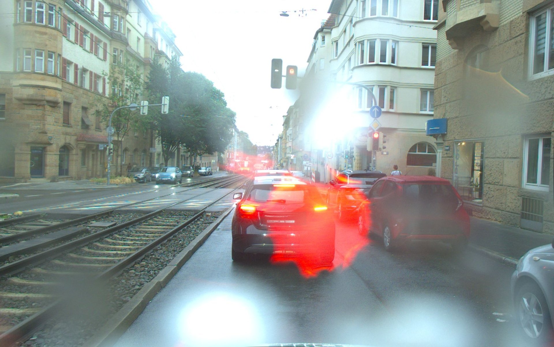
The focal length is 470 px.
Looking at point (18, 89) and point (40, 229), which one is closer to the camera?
point (40, 229)

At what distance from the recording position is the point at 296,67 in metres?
21.8

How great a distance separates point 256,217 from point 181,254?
1.46 meters

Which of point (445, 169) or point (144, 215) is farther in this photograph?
point (445, 169)

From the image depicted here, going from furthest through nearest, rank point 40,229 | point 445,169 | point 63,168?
point 63,168 > point 445,169 > point 40,229

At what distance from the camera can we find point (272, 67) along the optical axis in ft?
71.5

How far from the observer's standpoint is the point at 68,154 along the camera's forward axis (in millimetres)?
38823

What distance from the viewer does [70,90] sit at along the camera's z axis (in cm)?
3768

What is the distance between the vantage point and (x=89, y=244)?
9.63m

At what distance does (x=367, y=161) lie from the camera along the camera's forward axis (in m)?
39.1

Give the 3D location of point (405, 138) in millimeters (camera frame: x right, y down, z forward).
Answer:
(9193, -2269, 34470)

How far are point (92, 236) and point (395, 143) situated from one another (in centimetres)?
2775

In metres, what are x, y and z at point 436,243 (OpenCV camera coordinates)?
(3.00, 1.34, 9.01)

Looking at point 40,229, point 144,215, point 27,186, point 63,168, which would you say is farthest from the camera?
point 63,168

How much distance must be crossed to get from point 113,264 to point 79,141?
34652mm

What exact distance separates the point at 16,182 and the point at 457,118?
30.7 m

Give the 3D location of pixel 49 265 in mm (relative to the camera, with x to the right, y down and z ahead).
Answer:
(-3874, 1499, 7777)

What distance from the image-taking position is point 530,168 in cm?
1264

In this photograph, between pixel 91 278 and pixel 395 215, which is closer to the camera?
pixel 91 278

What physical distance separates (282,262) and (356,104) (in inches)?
1139

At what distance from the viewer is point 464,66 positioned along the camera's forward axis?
16747mm

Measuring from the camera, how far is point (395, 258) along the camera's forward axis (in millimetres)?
8867

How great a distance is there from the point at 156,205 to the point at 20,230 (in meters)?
6.12
